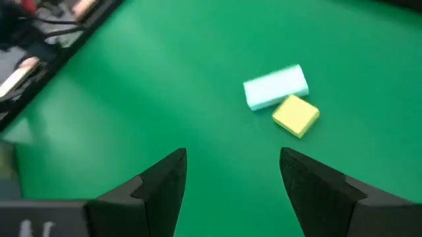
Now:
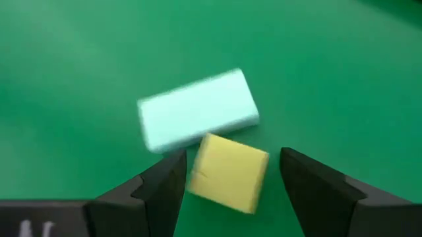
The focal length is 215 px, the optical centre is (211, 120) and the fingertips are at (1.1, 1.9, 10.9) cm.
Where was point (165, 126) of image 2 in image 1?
[257, 94]
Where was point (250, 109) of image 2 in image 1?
[303, 85]
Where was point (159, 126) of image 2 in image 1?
[254, 95]
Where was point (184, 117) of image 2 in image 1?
[267, 90]
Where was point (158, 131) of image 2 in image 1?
[253, 97]
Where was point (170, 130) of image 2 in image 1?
[259, 96]
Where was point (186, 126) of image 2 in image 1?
[268, 95]
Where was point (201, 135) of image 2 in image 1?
[275, 100]
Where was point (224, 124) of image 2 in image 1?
[288, 93]
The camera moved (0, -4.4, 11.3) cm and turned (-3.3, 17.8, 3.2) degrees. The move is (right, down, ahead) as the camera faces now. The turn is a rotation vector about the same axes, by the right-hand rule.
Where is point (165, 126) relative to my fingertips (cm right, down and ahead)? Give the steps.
Same point in image 1: (257, 94)
Lens distortion: small
With the camera's turn undone = (257, 94) rotated by (3.3, -17.8, -3.2) degrees = (188, 81)
Parallax in y = 81 - 126 = -45 px
Pixels from centre = 81 - 120 = -39 px
Depth = (focal length * move down - pixels from centre * move ahead) / parallax = (215 * (-4.4) - (-39) * 11.3) / (-45) = (-946 - (-440.7)) / (-45) = -505.3 / (-45) = 11.2 cm
Right of the camera = (x - centre x) * depth / focal length = (165 - 211) * 11.2 / 215 = -2.4 cm
Down from the camera = (y - centre y) * depth / focal length = (126 - 120) * 11.2 / 215 = 0.3 cm
Offset = (right, down, depth) - fingertips = (-2.4, 0.3, 11.2) - (1.1, 1.9, 10.9) = (-3.5, -1.6, 0.3) cm
Between the fingers? maybe
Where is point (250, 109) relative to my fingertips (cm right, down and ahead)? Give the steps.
Same point in image 1: (303, 85)
Lens distortion: small
With the camera's turn undone = (303, 85) rotated by (3.3, -17.8, -3.2) degrees = (230, 72)
Parallax in y = 72 - 109 = -37 px
Pixels from centre = 72 - 120 = -48 px
Depth = (focal length * move down - pixels from centre * move ahead) / parallax = (215 * (-4.4) - (-48) * 11.3) / (-37) = (-946 - (-542.4)) / (-37) = -403.6 / (-37) = 10.9 cm
Right of the camera = (x - centre x) * depth / focal length = (250 - 211) * 10.9 / 215 = 2.0 cm
Down from the camera = (y - centre y) * depth / focal length = (109 - 120) * 10.9 / 215 = -0.6 cm
Offset = (right, down, depth) - fingertips = (2.0, -0.6, 10.9) - (1.1, 1.9, 10.9) = (0.9, -2.5, 0.0) cm
Between the fingers? no
